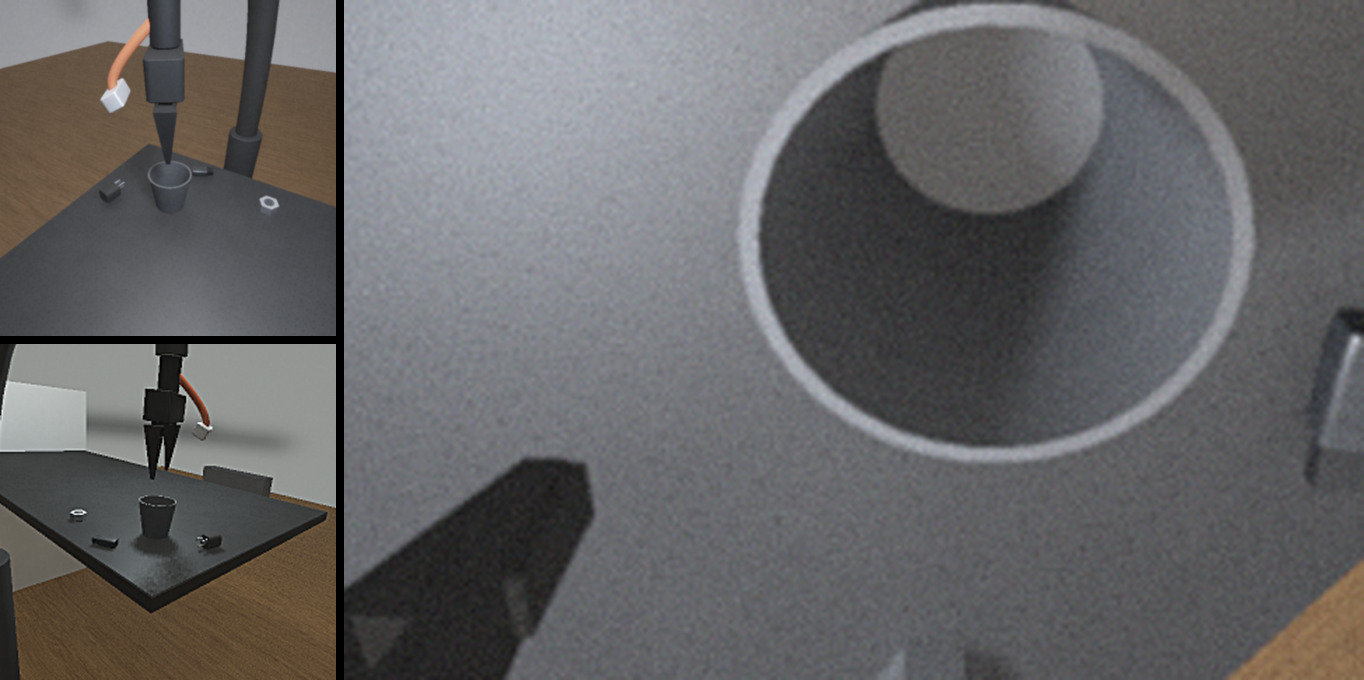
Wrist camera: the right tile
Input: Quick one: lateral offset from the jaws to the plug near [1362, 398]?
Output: Right by 0.089 metres.
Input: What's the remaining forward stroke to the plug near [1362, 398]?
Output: 0.118 metres.
